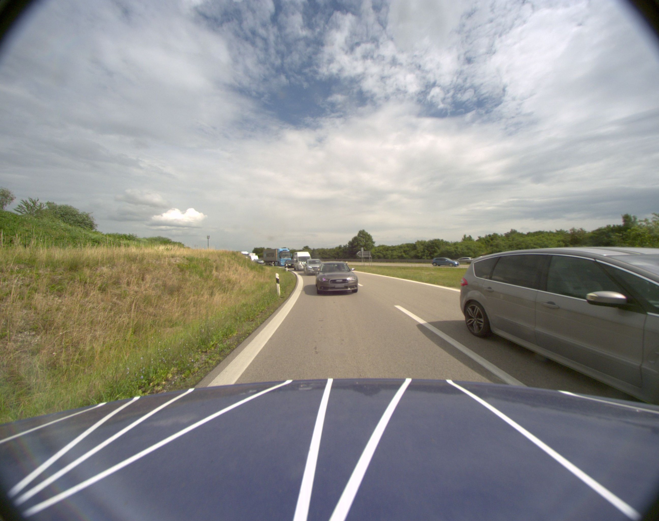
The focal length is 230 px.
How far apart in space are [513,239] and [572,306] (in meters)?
71.4

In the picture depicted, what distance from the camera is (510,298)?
329cm

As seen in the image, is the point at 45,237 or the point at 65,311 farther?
the point at 45,237

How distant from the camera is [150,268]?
1011cm

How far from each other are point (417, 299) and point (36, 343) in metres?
10.5

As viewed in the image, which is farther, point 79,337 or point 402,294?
point 402,294

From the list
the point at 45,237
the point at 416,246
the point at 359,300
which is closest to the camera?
the point at 359,300

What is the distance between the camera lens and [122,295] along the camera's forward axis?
290 inches

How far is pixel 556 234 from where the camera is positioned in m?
60.1

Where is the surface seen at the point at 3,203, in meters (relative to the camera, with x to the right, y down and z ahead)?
(-63.14, -11.39, 44.61)

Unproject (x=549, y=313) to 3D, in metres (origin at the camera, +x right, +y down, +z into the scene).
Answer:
(2.75, 0.63, 2.91)

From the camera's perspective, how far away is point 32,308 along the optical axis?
527 centimetres

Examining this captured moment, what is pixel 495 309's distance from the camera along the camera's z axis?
12.4 feet

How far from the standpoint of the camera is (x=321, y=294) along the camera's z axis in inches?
406

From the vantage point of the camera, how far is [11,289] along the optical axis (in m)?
5.33

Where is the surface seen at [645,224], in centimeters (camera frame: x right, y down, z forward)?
(1513, -185, 1112)

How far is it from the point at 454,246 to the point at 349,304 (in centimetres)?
6588

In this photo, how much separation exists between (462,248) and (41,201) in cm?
8826

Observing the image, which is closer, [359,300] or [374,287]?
[359,300]

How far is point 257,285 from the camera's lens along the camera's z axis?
1796 cm

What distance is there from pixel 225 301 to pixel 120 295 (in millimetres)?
4198

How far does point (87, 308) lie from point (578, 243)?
236 ft

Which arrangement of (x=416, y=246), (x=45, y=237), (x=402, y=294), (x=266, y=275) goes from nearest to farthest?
(x=402, y=294)
(x=45, y=237)
(x=266, y=275)
(x=416, y=246)
